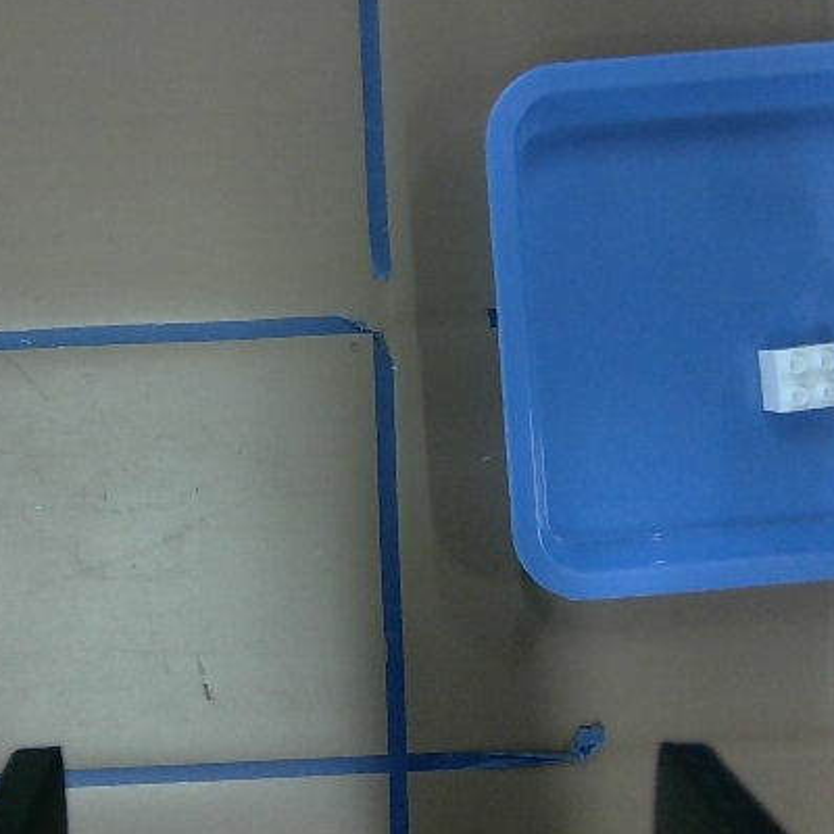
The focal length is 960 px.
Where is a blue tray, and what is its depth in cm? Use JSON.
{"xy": [705, 211], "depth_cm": 49.7}
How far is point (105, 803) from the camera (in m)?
0.530
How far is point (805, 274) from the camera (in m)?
0.499
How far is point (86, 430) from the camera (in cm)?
51.4
